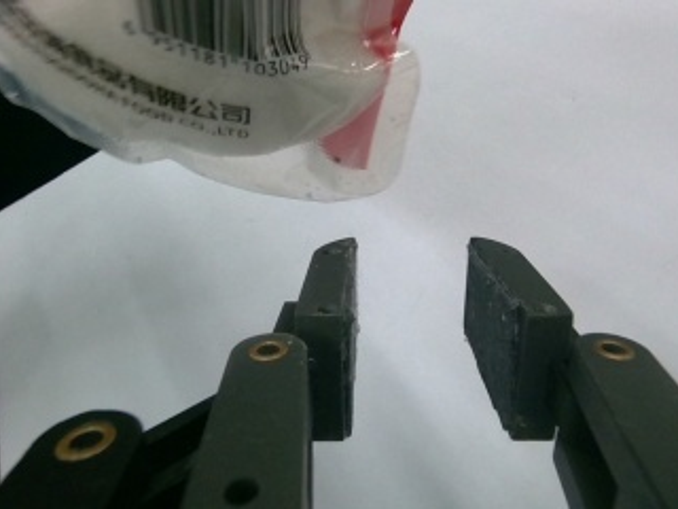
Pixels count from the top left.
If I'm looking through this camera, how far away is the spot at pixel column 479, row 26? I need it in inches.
12.9in
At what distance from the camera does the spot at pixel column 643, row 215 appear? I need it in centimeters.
18.8cm
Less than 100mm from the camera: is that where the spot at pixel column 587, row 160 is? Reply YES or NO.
NO
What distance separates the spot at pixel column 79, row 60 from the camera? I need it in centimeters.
8.3cm
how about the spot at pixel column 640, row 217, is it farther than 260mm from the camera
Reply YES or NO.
NO
